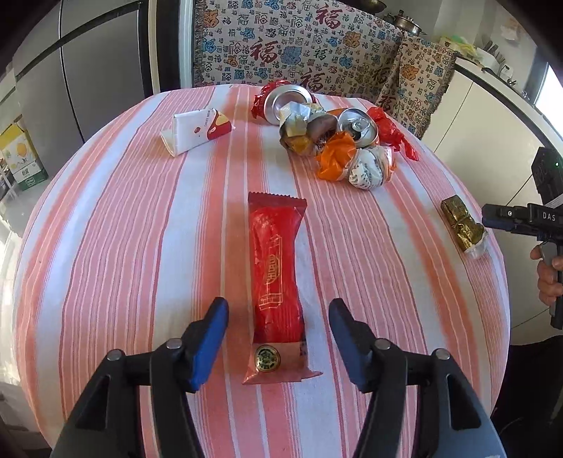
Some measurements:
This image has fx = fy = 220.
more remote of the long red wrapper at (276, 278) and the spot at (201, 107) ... The spot at (201, 107).
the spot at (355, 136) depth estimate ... 21.2 centimeters.
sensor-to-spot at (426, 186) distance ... 23.8 centimeters.
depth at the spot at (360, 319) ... 13.5 centimeters.
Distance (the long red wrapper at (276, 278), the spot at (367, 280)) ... 7.9 centimeters.
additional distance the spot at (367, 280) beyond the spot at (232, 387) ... 5.1 centimeters.
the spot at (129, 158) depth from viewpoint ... 19.4 centimeters.
